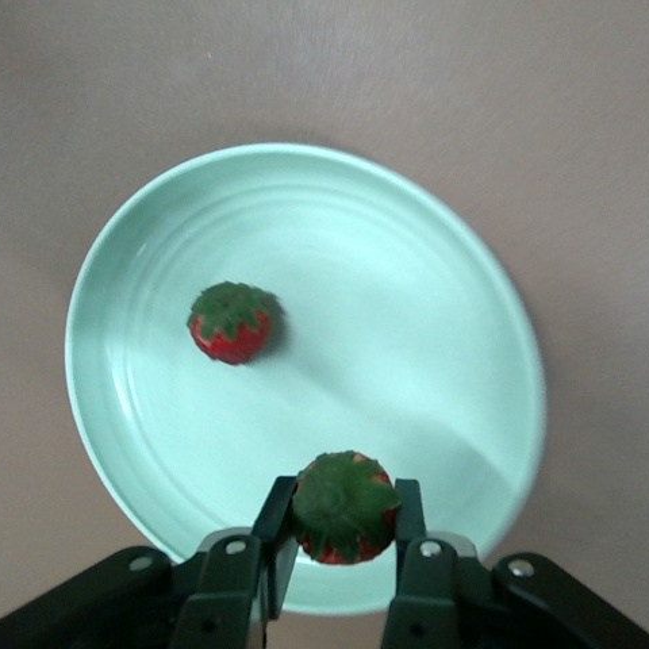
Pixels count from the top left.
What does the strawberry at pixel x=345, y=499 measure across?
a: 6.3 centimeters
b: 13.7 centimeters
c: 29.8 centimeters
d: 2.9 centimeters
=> d
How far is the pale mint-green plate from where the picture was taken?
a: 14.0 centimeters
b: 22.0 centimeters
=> b
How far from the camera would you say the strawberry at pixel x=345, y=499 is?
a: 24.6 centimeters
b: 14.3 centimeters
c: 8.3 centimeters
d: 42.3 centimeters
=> b
